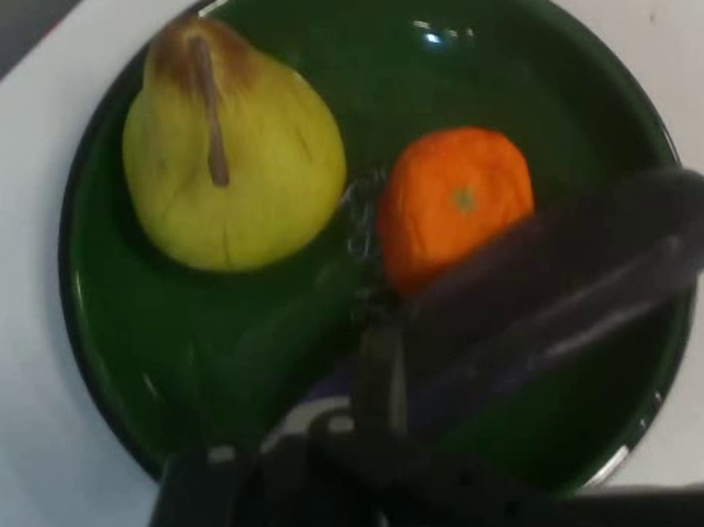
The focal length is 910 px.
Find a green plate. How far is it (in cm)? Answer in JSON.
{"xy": [417, 46], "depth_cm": 37.5}
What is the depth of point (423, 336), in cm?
27.2
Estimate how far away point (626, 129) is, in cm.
35.5
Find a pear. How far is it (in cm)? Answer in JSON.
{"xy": [230, 141], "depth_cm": 27.7}
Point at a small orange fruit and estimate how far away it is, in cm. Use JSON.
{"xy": [459, 187], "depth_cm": 30.8}
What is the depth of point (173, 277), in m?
0.332
